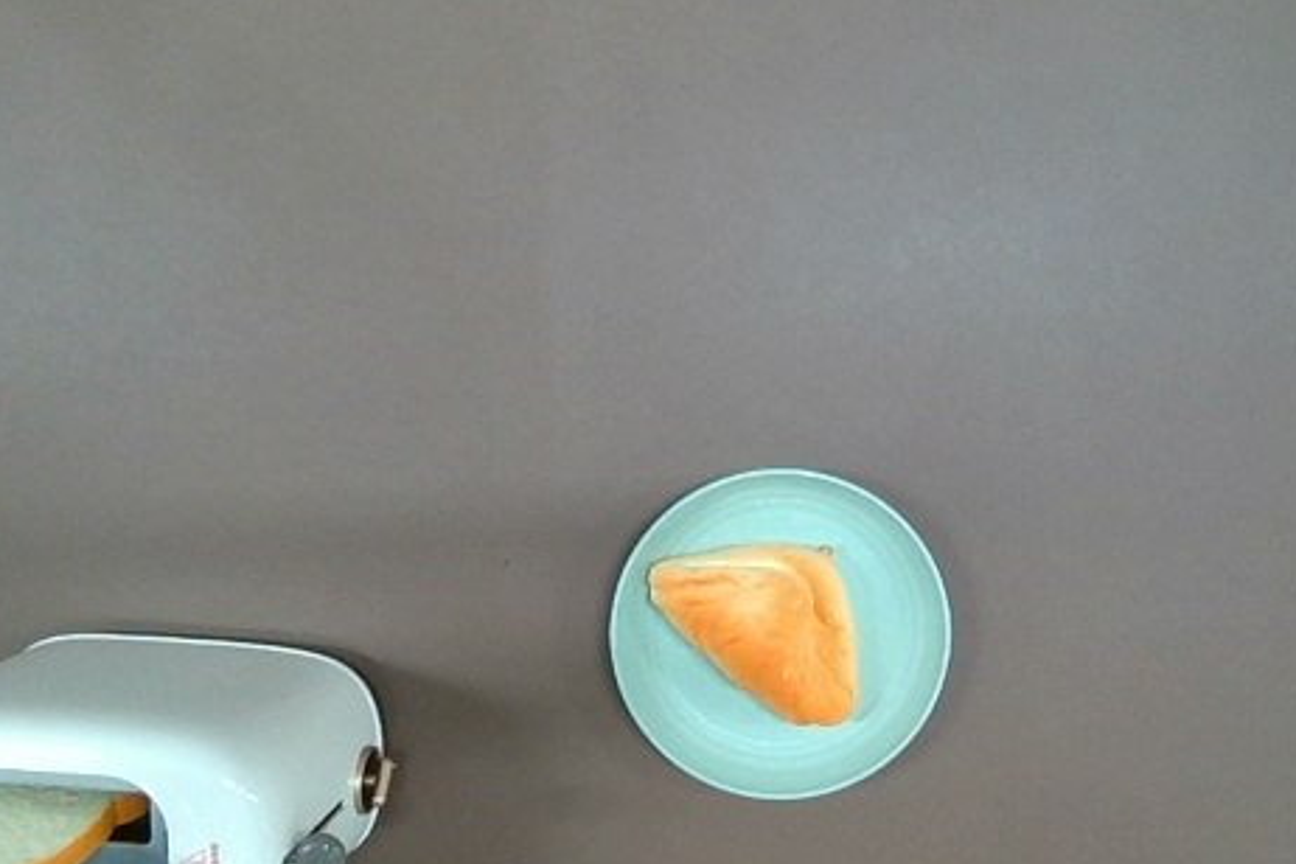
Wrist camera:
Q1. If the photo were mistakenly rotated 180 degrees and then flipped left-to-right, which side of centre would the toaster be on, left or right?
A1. left

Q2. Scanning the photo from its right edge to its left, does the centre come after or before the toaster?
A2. before

